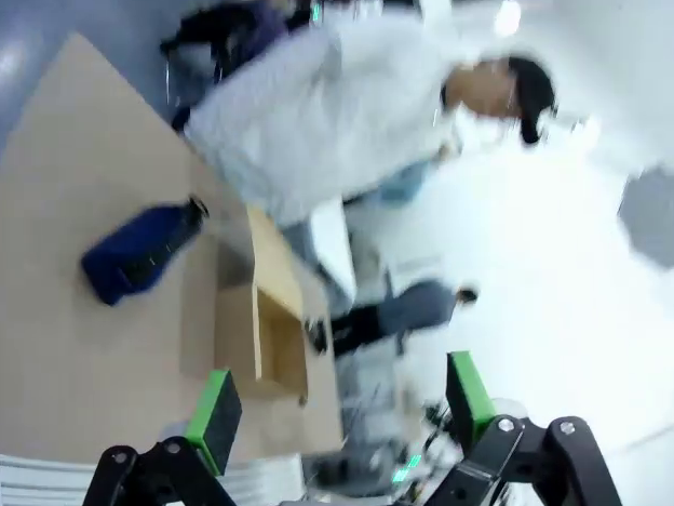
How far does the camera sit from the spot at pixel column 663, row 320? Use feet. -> 10.7 feet
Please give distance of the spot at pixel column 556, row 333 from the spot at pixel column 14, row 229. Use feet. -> 14.7 feet
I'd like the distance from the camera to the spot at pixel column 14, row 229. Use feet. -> 1.1 feet
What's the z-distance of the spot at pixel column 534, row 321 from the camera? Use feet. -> 12.8 feet
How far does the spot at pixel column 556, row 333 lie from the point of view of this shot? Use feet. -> 12.3 feet
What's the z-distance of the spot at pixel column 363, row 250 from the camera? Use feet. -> 14.6 feet
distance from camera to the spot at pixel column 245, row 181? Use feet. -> 3.0 feet
